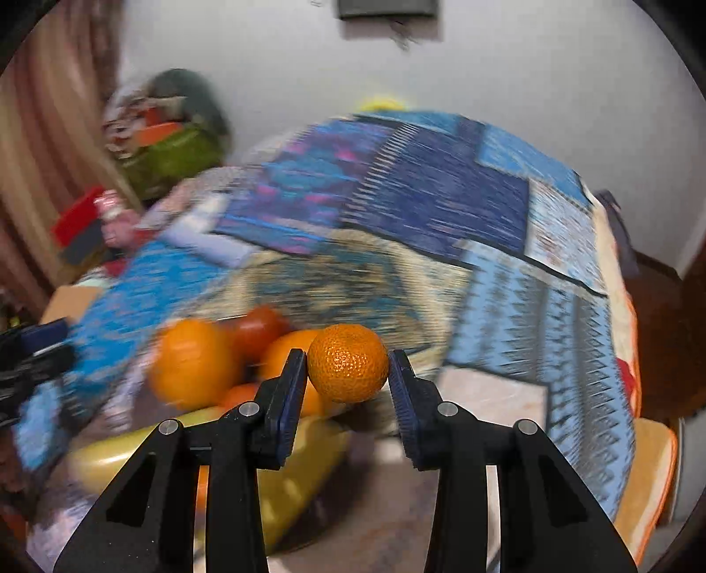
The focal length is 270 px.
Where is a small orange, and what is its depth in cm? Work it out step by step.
Position in the image: (347, 359)
Edge pixels: (307, 363), (388, 363)
Size in the image = 388 - 307 = 81 px
Actual size ~ 3.2 cm
Distance from the camera = focal length * actual size / size in the image = 270 * 3.2 / 81 = 10.7 cm
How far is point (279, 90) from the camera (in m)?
1.035
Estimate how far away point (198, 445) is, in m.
0.062
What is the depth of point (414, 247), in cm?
29.2
